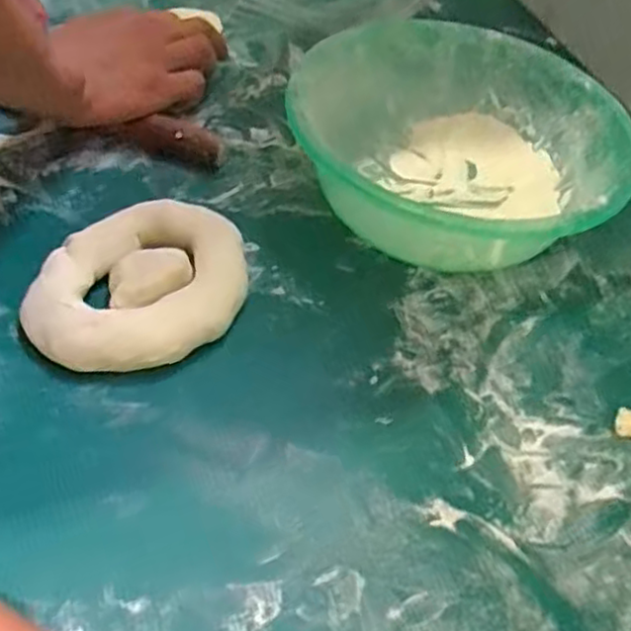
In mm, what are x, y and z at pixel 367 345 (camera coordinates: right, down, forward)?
(32, 18, 428)

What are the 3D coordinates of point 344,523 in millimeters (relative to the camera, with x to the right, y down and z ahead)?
(14, 105, 357)

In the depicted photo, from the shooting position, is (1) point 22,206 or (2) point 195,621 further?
(1) point 22,206

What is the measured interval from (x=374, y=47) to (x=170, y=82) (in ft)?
0.524

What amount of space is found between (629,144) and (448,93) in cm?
15.9

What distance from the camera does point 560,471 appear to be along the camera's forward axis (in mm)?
391

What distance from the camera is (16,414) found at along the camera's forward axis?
37.2 cm

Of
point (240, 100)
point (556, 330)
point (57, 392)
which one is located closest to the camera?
point (57, 392)

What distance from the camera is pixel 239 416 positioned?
388 millimetres

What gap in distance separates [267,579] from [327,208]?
0.265 metres

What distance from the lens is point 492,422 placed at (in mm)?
406

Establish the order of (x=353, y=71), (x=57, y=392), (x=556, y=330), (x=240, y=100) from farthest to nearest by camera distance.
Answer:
(x=240, y=100) > (x=353, y=71) > (x=556, y=330) > (x=57, y=392)

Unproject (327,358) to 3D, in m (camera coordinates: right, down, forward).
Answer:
(0.007, 0.026, 0.419)

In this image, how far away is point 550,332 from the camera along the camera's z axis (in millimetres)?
454

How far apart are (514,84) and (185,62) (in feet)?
0.838

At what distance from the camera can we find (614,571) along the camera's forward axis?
1.179 ft

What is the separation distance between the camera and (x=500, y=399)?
417mm

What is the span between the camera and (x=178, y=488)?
0.358m

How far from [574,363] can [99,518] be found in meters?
0.293

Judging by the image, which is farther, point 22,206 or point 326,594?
point 22,206

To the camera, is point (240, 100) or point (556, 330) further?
point (240, 100)

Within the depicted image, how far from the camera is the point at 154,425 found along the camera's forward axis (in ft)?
1.242

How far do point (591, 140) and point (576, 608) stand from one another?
31.3 cm
